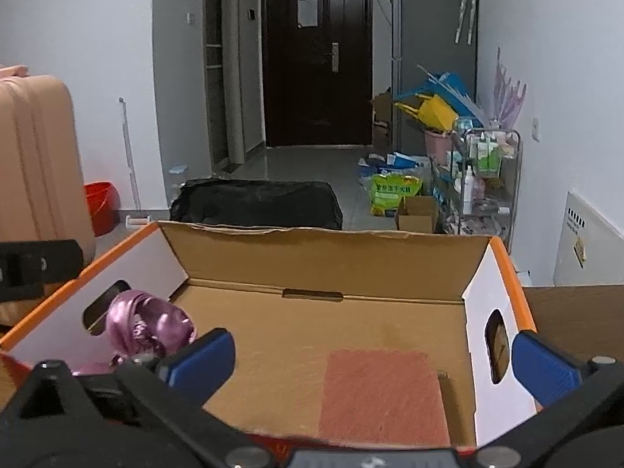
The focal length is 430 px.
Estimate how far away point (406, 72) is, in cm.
265.3
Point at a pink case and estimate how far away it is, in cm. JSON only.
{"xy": [18, 153], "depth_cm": 27.2}
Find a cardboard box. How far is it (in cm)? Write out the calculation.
Pixel: (417, 213)
Edge pixels: (396, 214), (438, 214)
Size in the image = 438 − 396 = 42 px
Actual size ≈ 20.2 cm
Distance from the camera = focal length × actual size / size in the image = 430 × 20.2 / 42 = 206.8 cm
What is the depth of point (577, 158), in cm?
120.2
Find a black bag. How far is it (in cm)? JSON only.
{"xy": [235, 202], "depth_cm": 111.3}
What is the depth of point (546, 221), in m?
1.49
